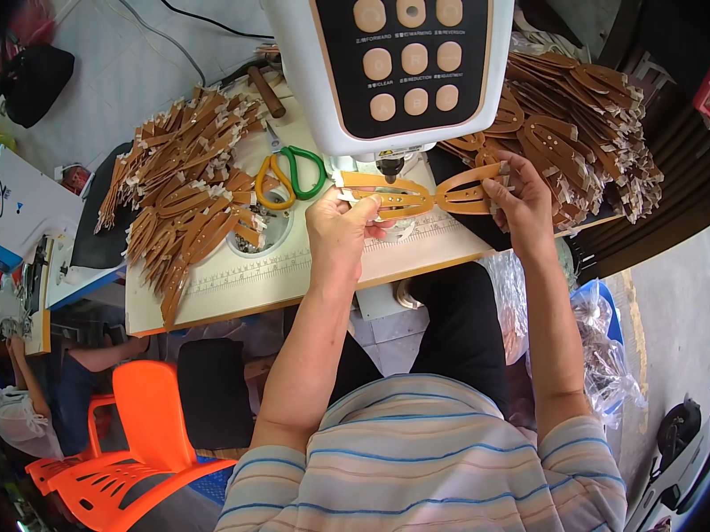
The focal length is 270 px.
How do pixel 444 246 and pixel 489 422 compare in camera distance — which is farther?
pixel 444 246

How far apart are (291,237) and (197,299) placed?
0.167 meters

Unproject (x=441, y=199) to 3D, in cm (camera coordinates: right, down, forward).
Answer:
(9.5, -7.3, 28.5)

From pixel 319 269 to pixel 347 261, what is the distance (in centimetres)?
2.7

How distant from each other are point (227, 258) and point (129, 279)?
23.7 centimetres

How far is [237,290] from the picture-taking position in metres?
0.342

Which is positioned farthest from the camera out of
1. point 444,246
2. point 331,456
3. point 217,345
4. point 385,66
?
point 217,345

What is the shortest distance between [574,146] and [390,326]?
90.0cm

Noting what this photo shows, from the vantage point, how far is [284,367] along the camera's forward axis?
0.883ft

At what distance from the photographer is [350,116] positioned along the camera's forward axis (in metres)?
0.107

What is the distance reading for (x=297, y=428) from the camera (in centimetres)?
27.1

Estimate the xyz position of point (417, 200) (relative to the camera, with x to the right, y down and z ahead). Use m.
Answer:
(0.069, -0.072, 0.290)

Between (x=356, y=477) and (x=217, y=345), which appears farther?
(x=217, y=345)

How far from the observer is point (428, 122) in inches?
4.54

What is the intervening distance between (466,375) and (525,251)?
0.277 metres

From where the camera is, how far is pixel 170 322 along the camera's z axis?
1.123 ft

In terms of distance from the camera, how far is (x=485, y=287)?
0.507 meters

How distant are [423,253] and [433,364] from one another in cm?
27.4

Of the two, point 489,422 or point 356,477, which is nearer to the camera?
point 356,477

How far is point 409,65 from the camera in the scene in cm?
8.6

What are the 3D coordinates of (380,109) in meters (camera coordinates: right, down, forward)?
(0.012, -0.068, 0.105)

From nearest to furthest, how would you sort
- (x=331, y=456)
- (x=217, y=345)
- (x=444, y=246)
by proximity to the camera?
(x=331, y=456) → (x=444, y=246) → (x=217, y=345)

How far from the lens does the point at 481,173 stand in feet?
0.931
